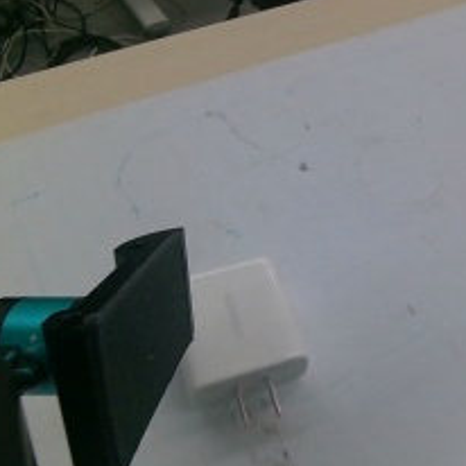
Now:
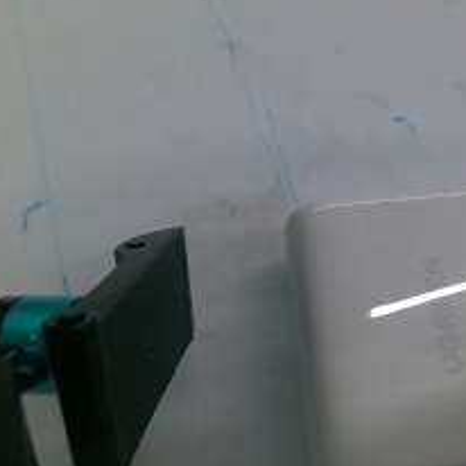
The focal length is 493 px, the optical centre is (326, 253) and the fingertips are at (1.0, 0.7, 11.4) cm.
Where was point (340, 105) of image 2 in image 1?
[197, 229]
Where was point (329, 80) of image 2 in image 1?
[190, 217]
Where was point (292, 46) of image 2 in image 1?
[169, 203]
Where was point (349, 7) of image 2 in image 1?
[199, 176]
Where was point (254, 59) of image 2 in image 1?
[150, 214]
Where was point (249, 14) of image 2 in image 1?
[144, 190]
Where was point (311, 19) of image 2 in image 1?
[178, 186]
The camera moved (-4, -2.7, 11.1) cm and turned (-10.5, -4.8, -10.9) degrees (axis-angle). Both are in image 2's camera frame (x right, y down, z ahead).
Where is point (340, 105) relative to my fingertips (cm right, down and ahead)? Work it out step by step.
Same point in image 1: (197, 229)
Lens distortion: small
Corrected for the turn = (197, 229) rotated by (10.5, 4.8, 10.9) degrees = (253, 118)
Parallax in x = 253 - 340 = -87 px
Pixels from centre = 253 - 326 = -73 px
Depth = (focal length · move right - pixels from centre · move ahead) / parallax = (493 · (-4) - (-73) · 11.1) / (-87) = (-1972 - (-810.3)) / (-87) = -1161.7 / (-87) = 13.4 cm
Right of the camera = (x - centre x) · depth / focal length = (340 - 326) · 13.4 / 493 = 0.4 cm
Down from the camera = (y - centre y) · depth / focal length = (105 - 253) · 13.4 / 493 = -4.0 cm
Offset = (right, down, depth) - fingertips = (0.4, -4.0, 13.4) - (1.0, 0.7, 11.4) = (-0.6, -4.7, 2.0) cm
Between the fingers? no
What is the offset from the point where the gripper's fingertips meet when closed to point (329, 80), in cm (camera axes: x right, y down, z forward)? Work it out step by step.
Same point in image 1: (190, 217)
Lens distortion: small
Corrected for the turn = (190, 217) rotated by (10.5, 4.8, 10.9) degrees = (247, 104)
Parallax in x = 247 - 329 = -82 px
Pixels from centre = 247 - 326 = -79 px
Depth = (focal length · move right - pixels from centre · move ahead) / parallax = (493 · (-4) - (-79) · 11.1) / (-82) = (-1972 - (-876.9)) / (-82) = -1095.1 / (-82) = 13.4 cm
Right of the camera = (x - centre x) · depth / focal length = (329 - 326) · 13.4 / 493 = 0.1 cm
Down from the camera = (y - centre y) · depth / focal length = (80 - 253) · 13.4 / 493 = -4.7 cm
Offset = (right, down, depth) - fingertips = (0.1, -4.7, 13.4) - (1.0, 0.7, 11.4) = (-0.9, -5.4, 2.0) cm
Between the fingers? no
